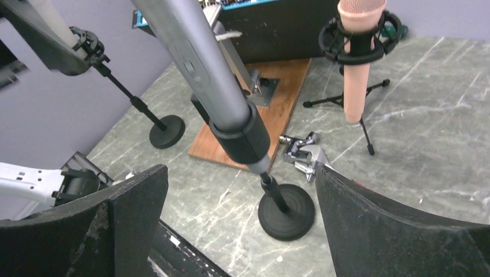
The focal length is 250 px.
gripper tip distance to the pink microphone	231 millimeters.
